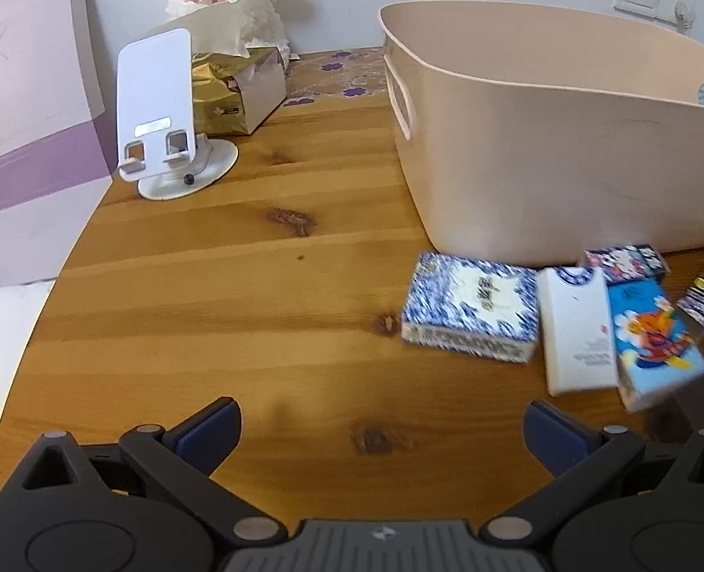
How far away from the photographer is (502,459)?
0.165 metres

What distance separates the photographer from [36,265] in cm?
63.4

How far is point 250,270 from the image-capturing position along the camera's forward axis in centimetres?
25.9

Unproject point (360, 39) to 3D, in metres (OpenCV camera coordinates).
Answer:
(0.007, -0.352, 0.547)

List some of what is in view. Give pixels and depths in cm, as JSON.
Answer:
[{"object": "small box", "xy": [624, 263], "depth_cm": 20.2}, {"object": "bin", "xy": [557, 153], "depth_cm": 17.5}, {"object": "table", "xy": [210, 269], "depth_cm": 26.4}]

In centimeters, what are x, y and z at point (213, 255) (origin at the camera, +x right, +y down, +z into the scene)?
(-9.0, -2.0, 27.2)

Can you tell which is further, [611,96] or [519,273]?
[519,273]

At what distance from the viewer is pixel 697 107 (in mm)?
143

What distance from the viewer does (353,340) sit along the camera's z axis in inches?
8.50

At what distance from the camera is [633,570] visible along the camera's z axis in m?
0.040

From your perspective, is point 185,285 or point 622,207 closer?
point 622,207

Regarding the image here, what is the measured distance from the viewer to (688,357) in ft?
0.518

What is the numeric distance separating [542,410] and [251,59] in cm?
38.6

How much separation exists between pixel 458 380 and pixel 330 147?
0.769ft

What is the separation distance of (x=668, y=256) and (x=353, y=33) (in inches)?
19.85

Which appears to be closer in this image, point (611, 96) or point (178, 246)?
point (611, 96)

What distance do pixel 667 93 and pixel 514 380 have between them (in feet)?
1.123

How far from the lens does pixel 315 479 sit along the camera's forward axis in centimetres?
16.9
